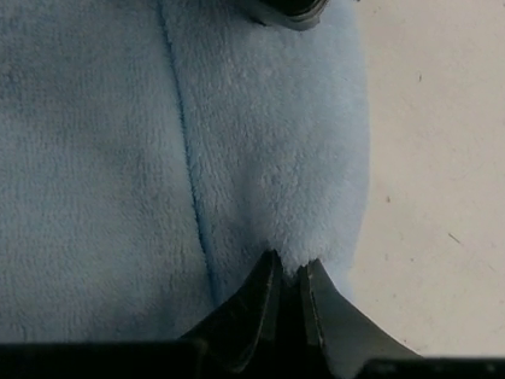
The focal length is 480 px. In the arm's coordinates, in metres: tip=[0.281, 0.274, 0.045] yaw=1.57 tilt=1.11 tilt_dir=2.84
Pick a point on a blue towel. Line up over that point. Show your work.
Blue towel: at (112, 139)
Spot straight below the gripper: (290, 265)
Offset right in the picture ~ -0.051 m
Offset up in the picture ~ 0.039 m
Picture right, in the arm's axes = (cos(yaw), sin(yaw)) = (cos(1.57), sin(1.57)) = (0.001, 1.000)
Picture up, in the arm's axes = (-sin(yaw), cos(yaw)) = (-1.000, 0.001)
Move = offset right * picture right + offset up * picture up = -0.051 * (0.001, 1.000) + 0.039 * (-1.000, 0.001) = (-0.039, -0.051) m
Goal = tip + move = (0.281, 0.274) + (-0.039, -0.051) = (0.242, 0.223) m
Length of the move = sqrt((-0.039)**2 + (-0.051)**2) = 0.064 m
Already lined up (within 0.02 m)? 0.064 >= 0.02, so no
